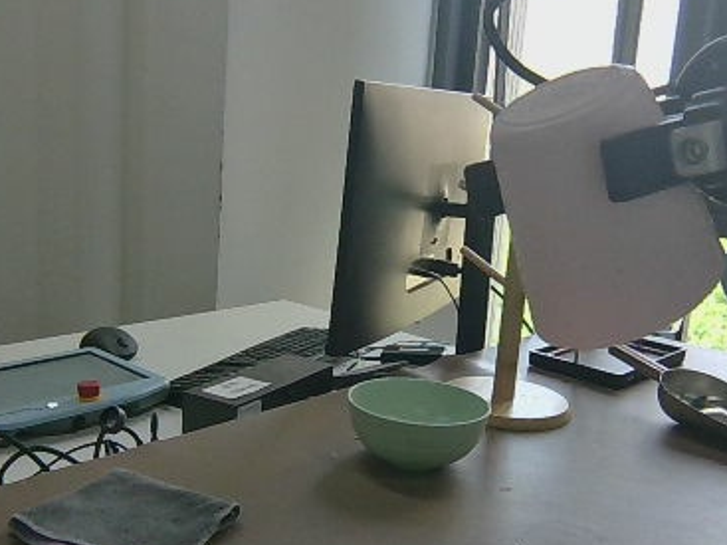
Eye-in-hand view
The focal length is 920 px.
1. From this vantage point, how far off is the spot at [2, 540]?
Roughly 64.2 cm from the viewpoint.
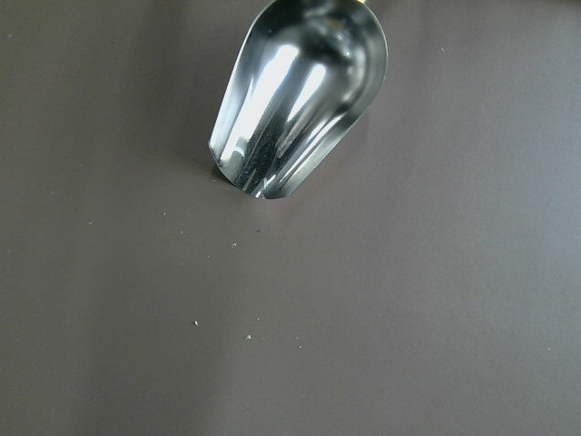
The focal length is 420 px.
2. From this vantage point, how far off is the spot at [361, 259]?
Roughly 31.3 cm from the viewpoint.
